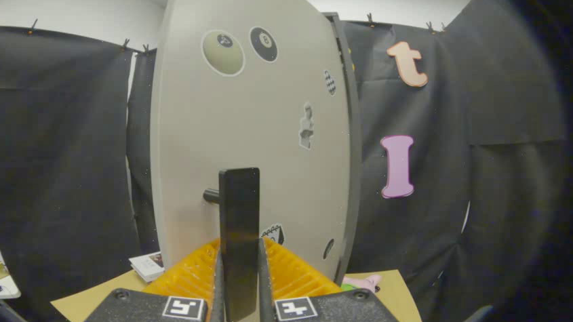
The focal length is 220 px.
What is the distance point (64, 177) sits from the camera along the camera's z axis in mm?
639

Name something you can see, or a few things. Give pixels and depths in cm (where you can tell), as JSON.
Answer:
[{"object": "pale grey cabinet door", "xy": [247, 124]}, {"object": "tan floor mat", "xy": [98, 300]}, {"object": "ribbed yellow tray", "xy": [302, 276]}, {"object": "small white table", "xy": [9, 291]}, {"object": "small white booklet", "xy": [148, 265], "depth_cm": 61.4}]

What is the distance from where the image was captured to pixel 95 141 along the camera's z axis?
0.80 metres

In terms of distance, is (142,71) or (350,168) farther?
(142,71)

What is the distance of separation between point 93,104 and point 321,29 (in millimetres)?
1128

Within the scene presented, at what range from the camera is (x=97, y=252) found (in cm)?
74.0

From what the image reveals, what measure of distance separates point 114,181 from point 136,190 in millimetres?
143

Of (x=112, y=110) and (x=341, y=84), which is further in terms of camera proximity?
(x=112, y=110)

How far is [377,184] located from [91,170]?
52.50 inches

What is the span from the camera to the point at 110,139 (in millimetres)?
880

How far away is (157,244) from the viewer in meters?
0.99

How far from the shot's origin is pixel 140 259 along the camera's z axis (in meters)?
0.64

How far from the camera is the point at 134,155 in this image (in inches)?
39.10

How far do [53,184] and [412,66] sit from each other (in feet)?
5.83

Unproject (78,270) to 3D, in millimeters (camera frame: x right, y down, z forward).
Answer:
(-1001, 671, 609)

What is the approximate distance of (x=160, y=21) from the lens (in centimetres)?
149.0

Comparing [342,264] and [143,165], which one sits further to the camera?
[143,165]

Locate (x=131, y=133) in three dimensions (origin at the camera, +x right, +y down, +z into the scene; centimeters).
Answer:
(-84.4, -18.0, 100.0)
